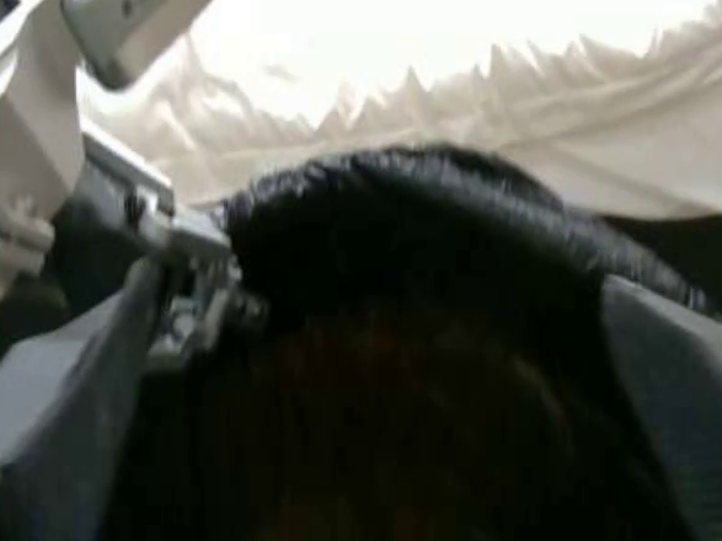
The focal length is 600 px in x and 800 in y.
the spot at pixel (592, 186) z distance from camera (inches): 30
the spot at pixel (309, 74)-to-spot at pixel (714, 62) depth gap (inches): 5
the spot at pixel (309, 74) / the spot at pixel (682, 51) distance (inches): 18
farther from viewpoint the spot at pixel (405, 92) vs the spot at pixel (90, 237): spot at pixel (405, 92)
line length the spot at pixel (714, 62) to the spot at pixel (404, 16) (inches): 16
d(the spot at pixel (405, 92), the spot at pixel (592, 186)) (inches): 11
camera depth of the spot at pixel (404, 16) (inches): 27
